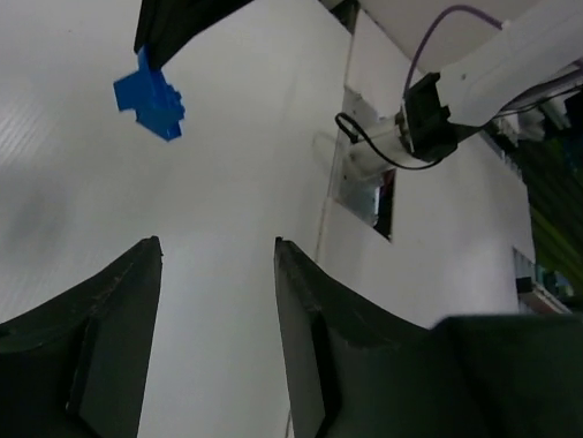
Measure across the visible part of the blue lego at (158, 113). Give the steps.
True size: about 4.0 cm
Edge pixels: (129, 75), (176, 138)
Apparent size = sqrt((176 - 129)^2 + (138 - 75)^2) = 79 px
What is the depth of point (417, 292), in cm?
62.9
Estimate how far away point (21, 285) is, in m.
0.321
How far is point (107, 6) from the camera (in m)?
0.446
